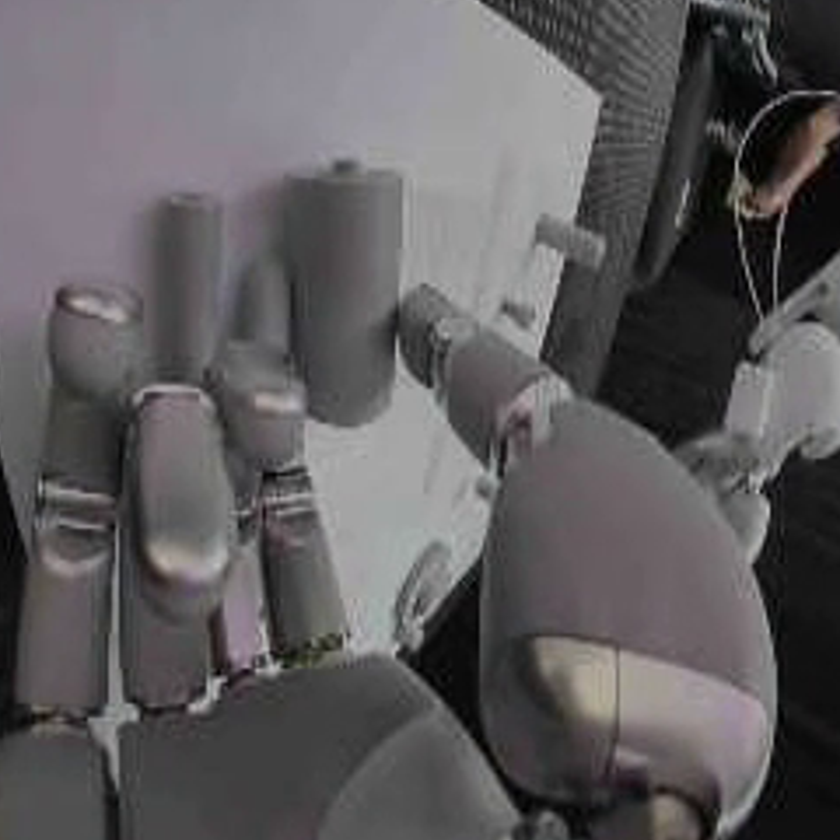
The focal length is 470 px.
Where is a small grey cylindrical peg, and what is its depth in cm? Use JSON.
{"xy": [341, 281], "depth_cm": 13.1}
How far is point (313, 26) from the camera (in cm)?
12.1
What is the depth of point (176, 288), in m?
0.109
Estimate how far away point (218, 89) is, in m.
0.109
